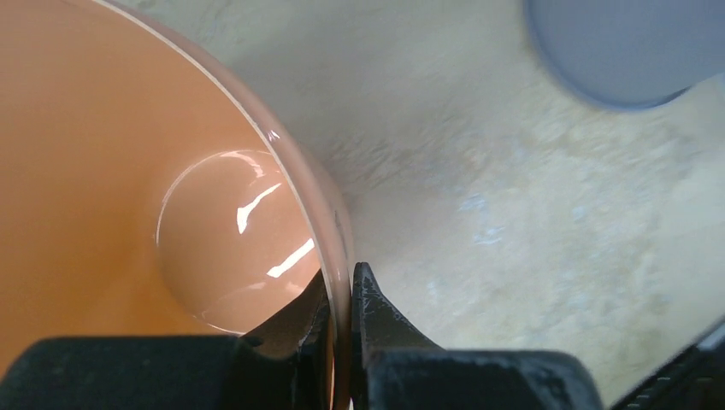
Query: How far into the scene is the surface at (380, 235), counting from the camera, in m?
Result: 0.388
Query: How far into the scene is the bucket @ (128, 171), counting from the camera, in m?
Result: 0.213
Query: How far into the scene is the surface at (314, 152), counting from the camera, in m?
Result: 0.382
